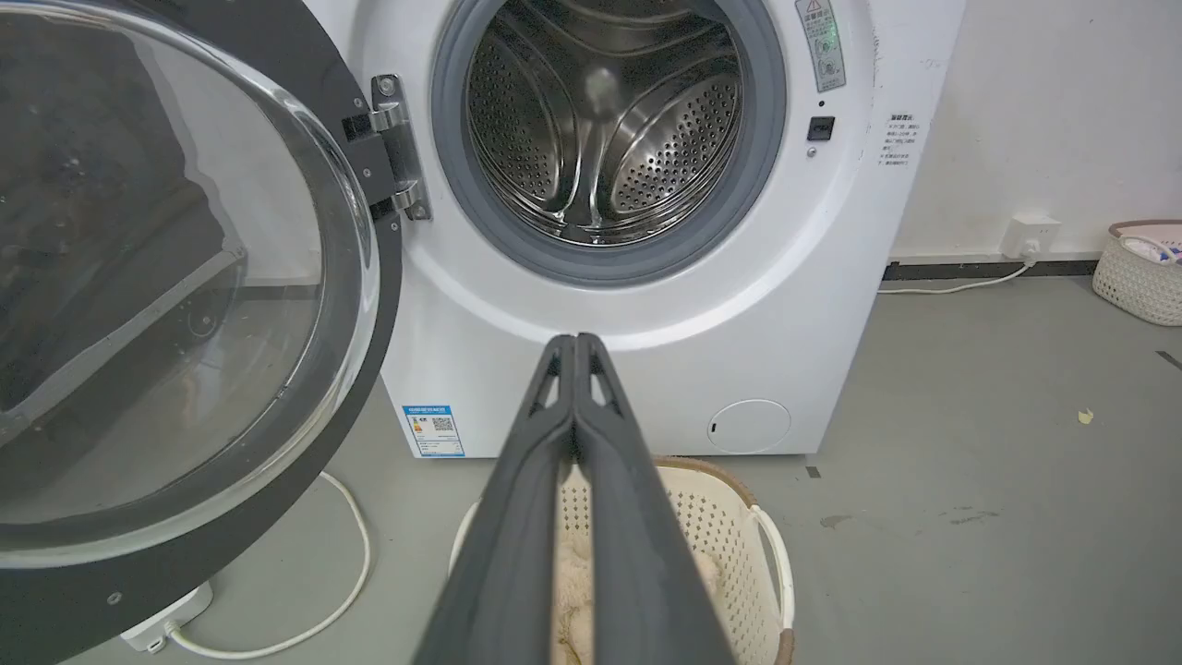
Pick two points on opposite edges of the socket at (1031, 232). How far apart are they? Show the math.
Physical span ≈ 10.1 cm
Edge pixels: (1021, 258), (1039, 214)
Span in pixels = sqrt((1039 - 1021)^2 + (258 - 214)^2) = 48 px
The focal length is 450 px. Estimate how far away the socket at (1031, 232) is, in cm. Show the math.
Depth = focal length * physical span / span in pixels = 450 * 10.1 / 48 = 94.7 cm
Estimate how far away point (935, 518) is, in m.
0.59
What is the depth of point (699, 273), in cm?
51.3
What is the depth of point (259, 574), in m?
0.58
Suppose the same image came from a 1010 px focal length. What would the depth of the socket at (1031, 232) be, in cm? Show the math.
Depth = focal length * physical span / span in pixels = 1010 * 10.1 / 48 = 212.5 cm
